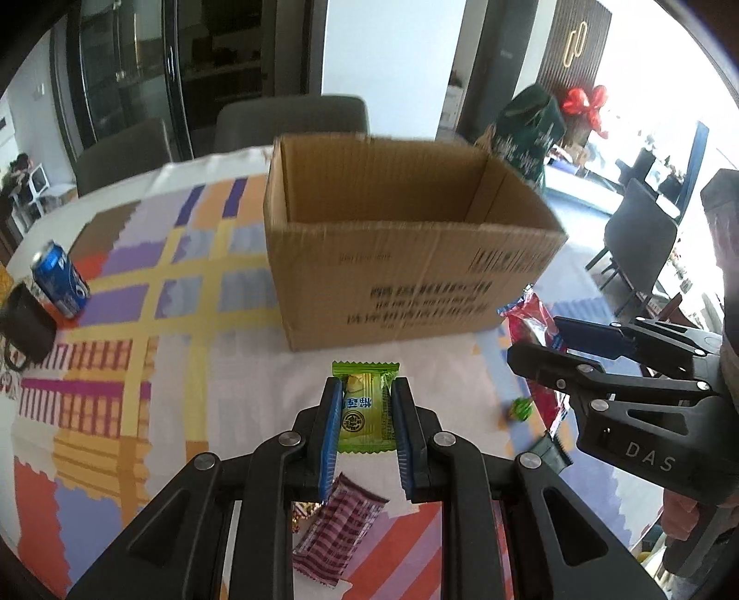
is the surface at 245,238 more distant from the lens than the surface at 362,277 -> Yes
The surface at 448,131 farther than the surface at 419,220 by? Tell me briefly. -> 2543 millimeters farther.
For this image, determine the depth of the surface at 572,147. Tell me briefly. -> I'd estimate 1734 millimeters.
If you stretched a string from the surface at 448,131 straight to the surface at 362,277, how long would it be? Tell me briefly. -> My estimate is 3630 millimeters.
Between the surface at 572,147 and the surface at 419,220, what's the distance? Tell me briefly. -> Roughly 2682 millimeters in a straight line.
What's the camera's distance to the surface at 581,237? Tell me briefly. -> 1834 millimeters or so.
The surface at 581,237 and the surface at 377,199: distance? Tell me briefly. -> It's about 2435 millimeters.
How far is the surface at 377,199 from me, looking through this camera? Tell me briefly. -> I'd estimate 294 millimeters.
